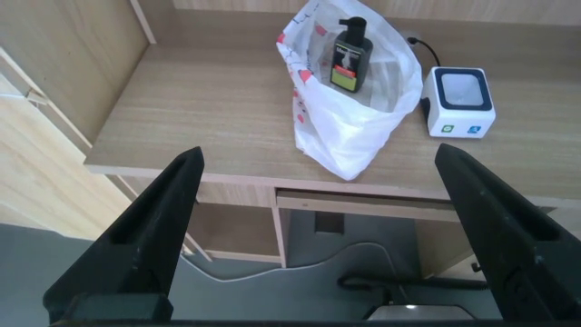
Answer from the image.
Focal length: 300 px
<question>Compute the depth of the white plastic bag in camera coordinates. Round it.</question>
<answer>41 cm</answer>
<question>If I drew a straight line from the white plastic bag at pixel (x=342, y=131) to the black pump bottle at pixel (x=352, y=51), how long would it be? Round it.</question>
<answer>18 cm</answer>
